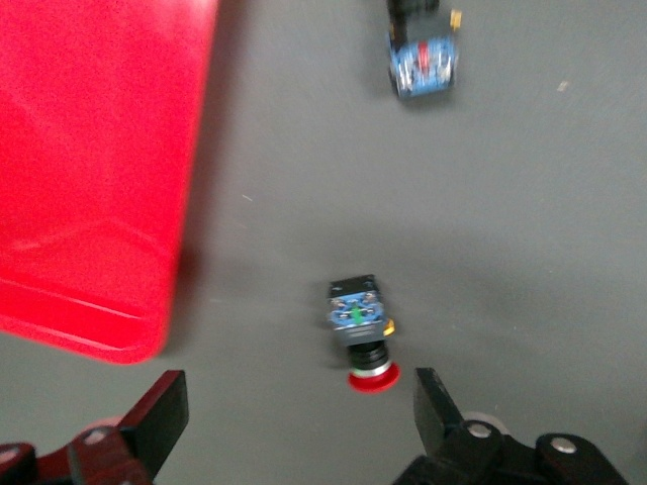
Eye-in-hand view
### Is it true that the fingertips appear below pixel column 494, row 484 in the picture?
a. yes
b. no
b

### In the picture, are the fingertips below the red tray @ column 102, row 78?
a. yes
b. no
a

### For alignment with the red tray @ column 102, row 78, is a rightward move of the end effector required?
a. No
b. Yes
a

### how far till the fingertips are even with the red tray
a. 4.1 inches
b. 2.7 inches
a

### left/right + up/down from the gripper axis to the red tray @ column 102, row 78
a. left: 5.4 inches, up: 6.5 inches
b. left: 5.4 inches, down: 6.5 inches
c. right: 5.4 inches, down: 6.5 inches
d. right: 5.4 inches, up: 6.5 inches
a

